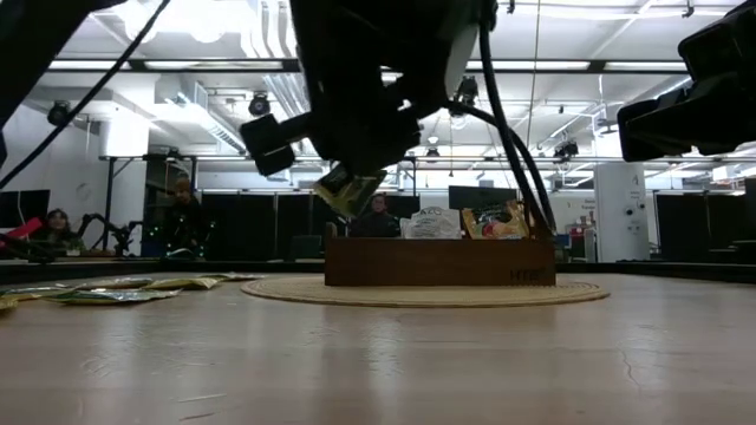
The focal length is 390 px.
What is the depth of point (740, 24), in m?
0.320
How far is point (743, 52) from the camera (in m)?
0.321
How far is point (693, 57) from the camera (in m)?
0.357
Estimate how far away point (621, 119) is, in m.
0.427
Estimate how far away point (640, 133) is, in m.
0.324
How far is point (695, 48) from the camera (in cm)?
35.2
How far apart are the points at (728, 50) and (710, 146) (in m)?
0.086
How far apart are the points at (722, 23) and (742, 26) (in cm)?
1.5
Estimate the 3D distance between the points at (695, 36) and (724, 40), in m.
0.023
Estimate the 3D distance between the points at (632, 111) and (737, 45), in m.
0.103
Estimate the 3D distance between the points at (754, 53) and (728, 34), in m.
0.026
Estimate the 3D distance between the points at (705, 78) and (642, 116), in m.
0.066
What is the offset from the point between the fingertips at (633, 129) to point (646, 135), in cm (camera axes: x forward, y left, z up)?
-0.5, -0.7, -0.6
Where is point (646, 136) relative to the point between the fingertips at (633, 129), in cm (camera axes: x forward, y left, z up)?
-0.4, -0.8, -0.7
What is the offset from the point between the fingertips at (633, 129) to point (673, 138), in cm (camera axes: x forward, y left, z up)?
-0.7, -2.9, -0.9
